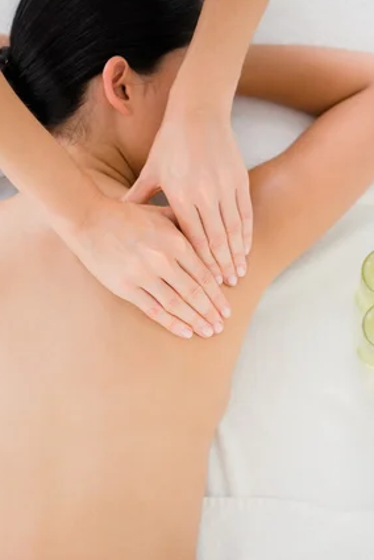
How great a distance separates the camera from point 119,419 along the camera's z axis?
114 cm

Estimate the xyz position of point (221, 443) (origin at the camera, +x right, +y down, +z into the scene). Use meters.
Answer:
(0.06, 0.27, 1.39)

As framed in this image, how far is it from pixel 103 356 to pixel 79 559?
27 cm

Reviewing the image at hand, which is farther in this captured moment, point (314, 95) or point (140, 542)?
point (314, 95)

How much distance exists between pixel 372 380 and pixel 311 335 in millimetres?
127

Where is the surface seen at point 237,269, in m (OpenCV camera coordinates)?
(0.07, -0.02, 1.22)

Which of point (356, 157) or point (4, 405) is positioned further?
point (356, 157)

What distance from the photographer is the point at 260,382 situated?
1.42 m

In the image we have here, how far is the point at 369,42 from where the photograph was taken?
5.01 feet

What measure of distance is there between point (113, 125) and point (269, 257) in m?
0.31

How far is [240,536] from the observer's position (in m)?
1.34

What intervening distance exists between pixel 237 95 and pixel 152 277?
50cm

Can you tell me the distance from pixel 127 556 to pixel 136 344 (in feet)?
0.96

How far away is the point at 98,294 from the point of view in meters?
1.18

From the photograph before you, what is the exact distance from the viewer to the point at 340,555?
131 cm

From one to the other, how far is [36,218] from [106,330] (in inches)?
8.2

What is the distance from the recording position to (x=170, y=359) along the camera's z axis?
117 centimetres

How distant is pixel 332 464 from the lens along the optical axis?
1.37 m

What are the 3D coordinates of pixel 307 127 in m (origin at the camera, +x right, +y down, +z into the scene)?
(0.21, -0.27, 1.51)

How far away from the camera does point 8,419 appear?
3.73ft
